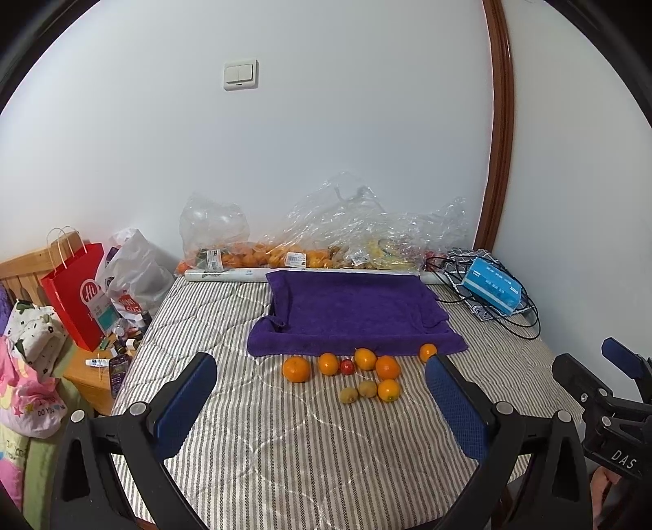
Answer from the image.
The estimated depth of pixel (405, 211) from the camera is 70.3 cm.
The estimated depth of the purple towel @ (354, 314) from the camera is 49.9 cm.
The estimated depth of the striped mattress @ (309, 440) from the camera is 27.9 cm.
